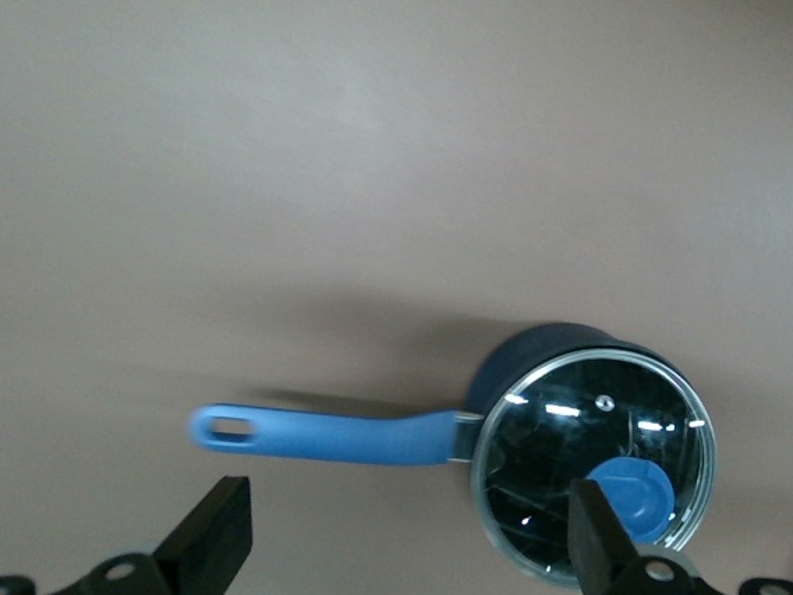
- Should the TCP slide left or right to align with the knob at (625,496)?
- Right for the knob at (625,496).
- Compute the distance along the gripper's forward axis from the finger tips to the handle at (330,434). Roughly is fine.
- 17cm more.
